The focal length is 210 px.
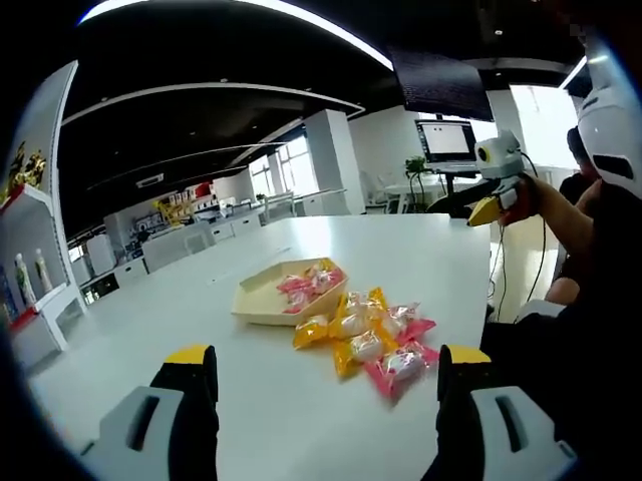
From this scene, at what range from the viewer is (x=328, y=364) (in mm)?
207

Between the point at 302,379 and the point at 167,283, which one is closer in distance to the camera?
the point at 302,379

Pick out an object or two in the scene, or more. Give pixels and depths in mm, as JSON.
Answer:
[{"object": "white bench", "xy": [301, 421], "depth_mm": 138}, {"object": "shallow cream bowl", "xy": [263, 299], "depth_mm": 373}]

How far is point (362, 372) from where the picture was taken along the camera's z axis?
18.6 centimetres

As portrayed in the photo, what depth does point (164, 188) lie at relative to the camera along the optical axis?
500.1cm

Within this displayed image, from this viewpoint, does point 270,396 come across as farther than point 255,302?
No

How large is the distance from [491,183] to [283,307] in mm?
408

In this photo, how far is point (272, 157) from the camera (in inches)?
206.98

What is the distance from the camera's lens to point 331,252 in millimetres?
568

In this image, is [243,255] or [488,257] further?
[243,255]

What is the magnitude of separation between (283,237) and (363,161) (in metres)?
4.693

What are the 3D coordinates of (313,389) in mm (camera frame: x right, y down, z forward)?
(-14, 146, 175)

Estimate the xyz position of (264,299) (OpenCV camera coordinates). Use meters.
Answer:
(-0.117, 0.103, 0.373)

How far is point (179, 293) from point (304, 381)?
1.627 ft

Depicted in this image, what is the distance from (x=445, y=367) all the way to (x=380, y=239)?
522 mm

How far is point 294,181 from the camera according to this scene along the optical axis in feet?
17.473

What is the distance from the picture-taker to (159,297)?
47.5cm

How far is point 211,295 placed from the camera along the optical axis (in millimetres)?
440
